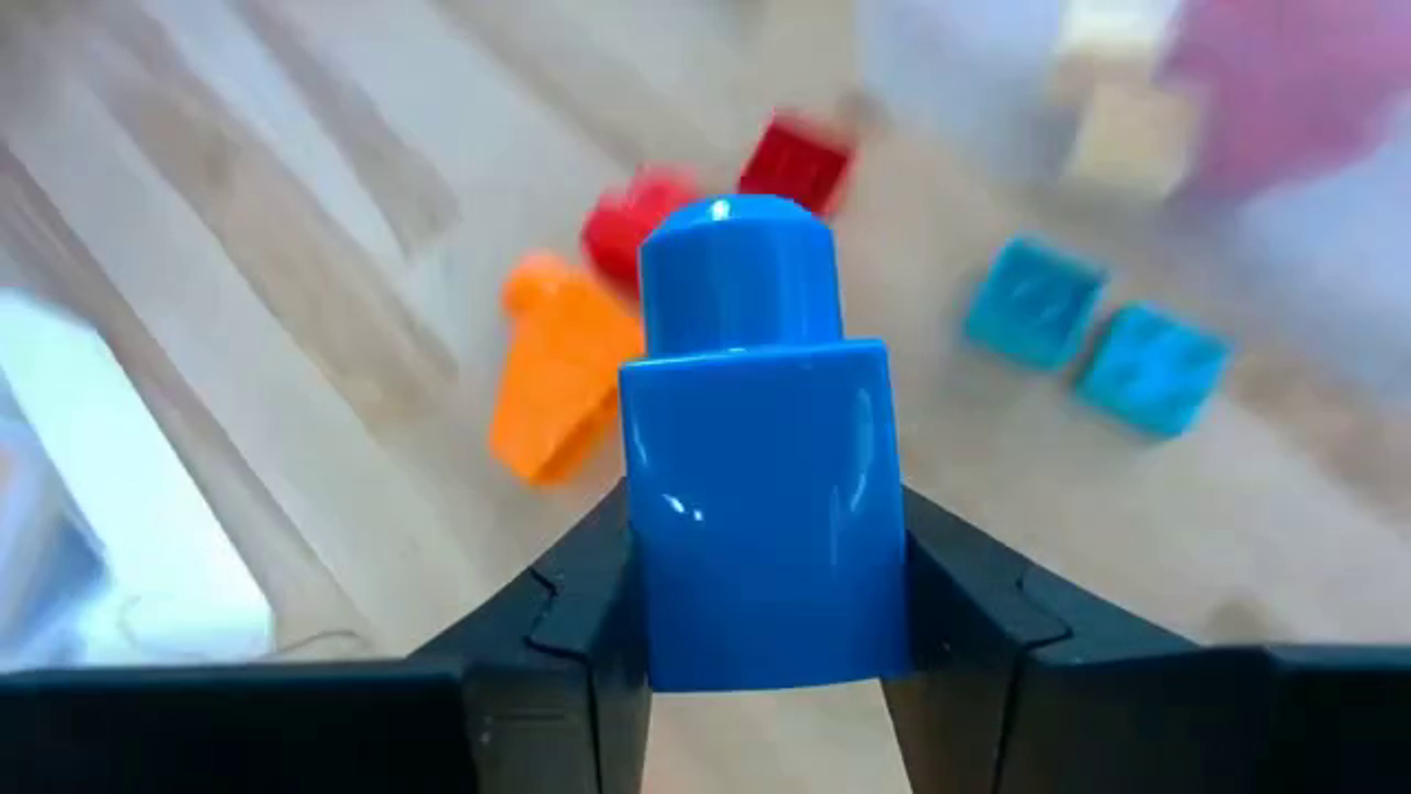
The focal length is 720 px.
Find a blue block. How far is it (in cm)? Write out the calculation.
Pixel: (1037, 298)
Edges: (1011, 359), (1057, 253)
Size in the image = √((1057 − 1011)² + (359 − 253)²) = 116 px
Physical size ≈ 3.6 cm
Distance = focal length × physical size ÷ size in the image = 720 × 3.6 ÷ 116 = 22.3 cm
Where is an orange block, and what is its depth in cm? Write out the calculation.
Pixel: (580, 338)
Edges: (509, 467), (592, 278)
Size in the image = √((592 − 509)² + (467 − 278)²) = 206 px
Physical size ≈ 6.6 cm
Distance = focal length × physical size ÷ size in the image = 720 × 6.6 ÷ 206 = 23.1 cm
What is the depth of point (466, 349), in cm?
27.0
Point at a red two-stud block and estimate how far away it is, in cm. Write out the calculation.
Pixel: (796, 168)
Edges: (755, 150), (842, 181)
Size in the image = √((842 − 755)² + (181 − 150)²) = 92 px
Physical size ≈ 3.2 cm
Distance = focal length × physical size ÷ size in the image = 720 × 3.2 ÷ 92 = 25.0 cm
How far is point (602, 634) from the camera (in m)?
0.065
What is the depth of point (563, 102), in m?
0.285
